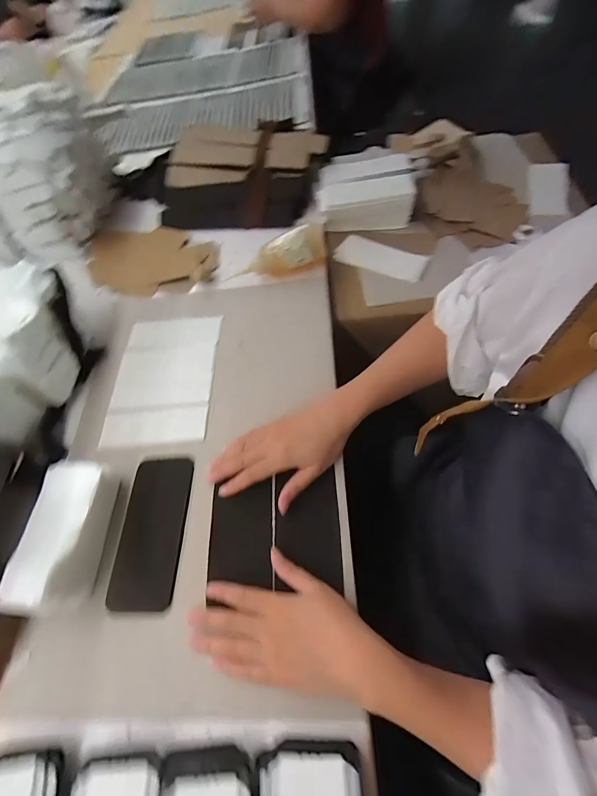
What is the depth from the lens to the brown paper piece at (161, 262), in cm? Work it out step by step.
Edges: (87, 264), (220, 258)
Actual size across the line of sight: about 24.3 cm
Size in pixels = sqrt((220 - 87)^2 + (264 - 258)^2) = 133 px
Focal length: about 370 px
Depth = focal length * actual size / size in pixels = 370 * 24.3 / 133 = 67.6 cm
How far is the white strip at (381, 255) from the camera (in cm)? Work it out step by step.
Edges: (338, 246), (424, 271)
Actual size across the line of sight: about 15.2 cm
Size in pixels = sqrt((424 - 338)^2 + (271 - 246)^2) = 90 px
Depth = focal length * actual size / size in pixels = 370 * 15.2 / 90 = 62.5 cm
